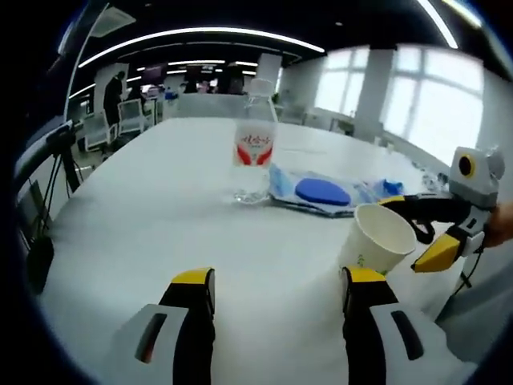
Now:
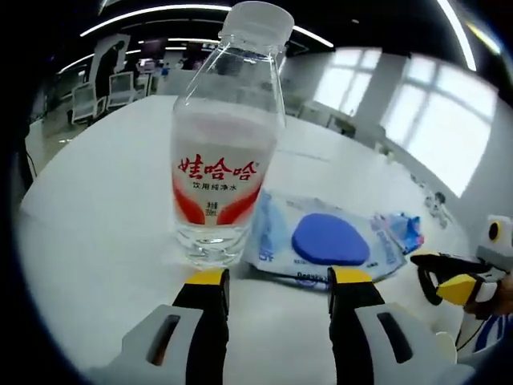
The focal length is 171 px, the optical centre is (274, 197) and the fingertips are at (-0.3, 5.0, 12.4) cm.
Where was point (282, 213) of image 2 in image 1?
[287, 177]
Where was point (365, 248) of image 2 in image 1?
[348, 196]
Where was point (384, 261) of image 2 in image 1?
[362, 203]
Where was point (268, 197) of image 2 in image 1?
[278, 170]
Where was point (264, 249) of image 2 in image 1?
[278, 192]
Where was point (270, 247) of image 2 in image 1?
[281, 192]
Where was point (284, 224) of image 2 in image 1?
[289, 182]
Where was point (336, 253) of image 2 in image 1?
[325, 197]
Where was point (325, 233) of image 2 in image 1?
[317, 187]
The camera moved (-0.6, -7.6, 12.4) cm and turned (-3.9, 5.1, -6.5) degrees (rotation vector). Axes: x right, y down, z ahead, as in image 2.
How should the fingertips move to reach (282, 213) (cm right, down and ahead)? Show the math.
Same point in image 1: (287, 177)
Lens distortion: small
With the camera's turn undone = (287, 177) rotated by (3.9, -5.1, 6.5) degrees = (275, 166)
Disparity in y = 166 - 213 = -47 px
Pixels from centre = 166 - 197 = -31 px
Depth = (focal length * move down - pixels from centre * move ahead) / disparity = (171 * (-7.6) - (-31) * 12.4) / (-47) = (-1299.6 - (-384.4)) / (-47) = -915.2 / (-47) = 19.5 cm
Right of the camera = (x - centre x) * depth / focal length = (282 - 274) * 19.5 / 171 = 0.9 cm
Down from the camera = (y - centre y) * depth / focal length = (213 - 197) * 19.5 / 171 = 1.8 cm
From the fingertips = (right, down, depth) - fingertips = (0.9, 1.8, 19.5) - (-0.3, 5.0, 12.4) = (1.2, -3.2, 7.1) cm
Is that point where the fingertips would close? no
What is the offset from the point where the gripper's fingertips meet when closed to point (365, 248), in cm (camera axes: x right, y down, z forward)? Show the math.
Same point in image 1: (348, 196)
Lens distortion: too large to triangulate
Depth by eye ≈ 19.8 cm
Right of the camera ≈ 12.3 cm
Down from the camera ≈ 6.7 cm
From the fingertips = (right, down, depth) - fingertips = (12.3, 6.7, 19.8) - (-0.3, 5.0, 12.4) = (12.6, 1.7, 7.4) cm
Is that point where the fingertips would close? no
